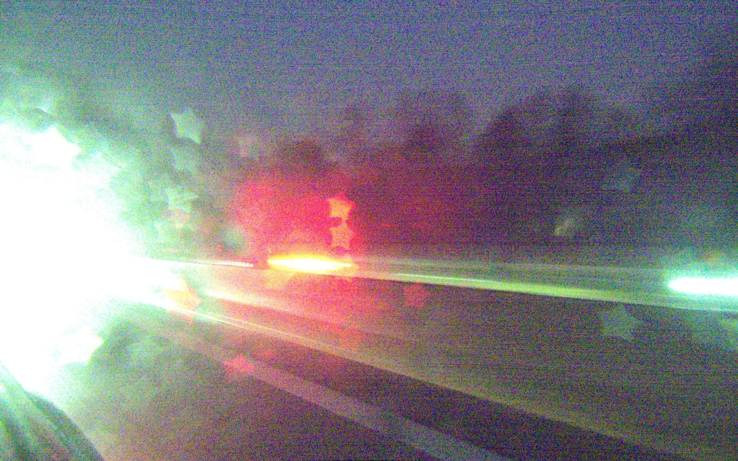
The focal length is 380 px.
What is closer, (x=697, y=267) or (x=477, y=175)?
(x=697, y=267)

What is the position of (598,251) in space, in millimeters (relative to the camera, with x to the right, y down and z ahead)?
(14582, 1360, 23813)

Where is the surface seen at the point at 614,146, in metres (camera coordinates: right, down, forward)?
(23.39, -7.51, 35.68)

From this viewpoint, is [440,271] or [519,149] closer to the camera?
[440,271]

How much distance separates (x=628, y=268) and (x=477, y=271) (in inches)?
362

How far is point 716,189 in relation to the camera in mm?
23544

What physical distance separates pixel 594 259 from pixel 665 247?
3545 millimetres

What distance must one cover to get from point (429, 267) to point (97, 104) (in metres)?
31.1

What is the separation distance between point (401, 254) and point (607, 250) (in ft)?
50.9

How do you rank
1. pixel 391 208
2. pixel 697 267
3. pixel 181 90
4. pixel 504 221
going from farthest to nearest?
pixel 391 208, pixel 504 221, pixel 697 267, pixel 181 90

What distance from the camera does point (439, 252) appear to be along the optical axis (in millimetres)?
31271

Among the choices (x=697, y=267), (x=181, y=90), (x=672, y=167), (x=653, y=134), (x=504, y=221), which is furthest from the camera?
(x=653, y=134)

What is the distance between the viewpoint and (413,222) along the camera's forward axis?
36632 mm

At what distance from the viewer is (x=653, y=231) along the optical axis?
975 inches

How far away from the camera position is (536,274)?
2518cm

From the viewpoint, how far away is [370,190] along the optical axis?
164ft

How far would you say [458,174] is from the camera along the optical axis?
4565 centimetres

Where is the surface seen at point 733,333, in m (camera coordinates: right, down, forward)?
(2.46, 0.67, 2.55)

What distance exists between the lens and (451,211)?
35.2m

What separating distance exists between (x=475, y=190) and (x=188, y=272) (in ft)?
99.1

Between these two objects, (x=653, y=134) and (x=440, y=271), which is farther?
(x=653, y=134)

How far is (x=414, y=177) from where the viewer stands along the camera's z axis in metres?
49.4

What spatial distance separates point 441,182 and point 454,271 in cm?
1980
